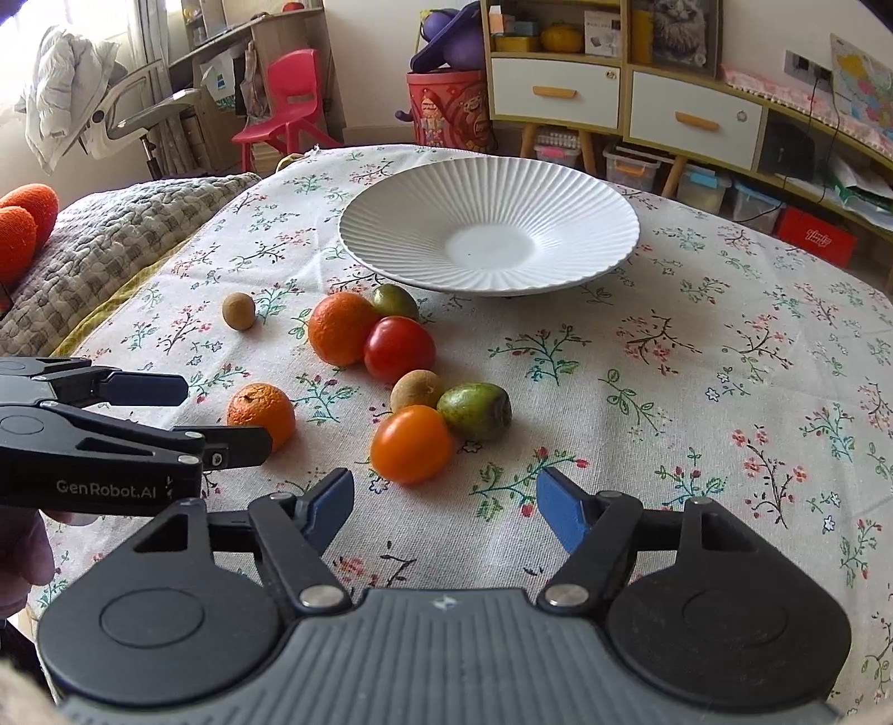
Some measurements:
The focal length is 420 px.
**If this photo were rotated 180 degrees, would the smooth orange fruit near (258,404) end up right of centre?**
yes

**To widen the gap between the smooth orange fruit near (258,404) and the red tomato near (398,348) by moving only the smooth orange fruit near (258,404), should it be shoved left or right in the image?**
left

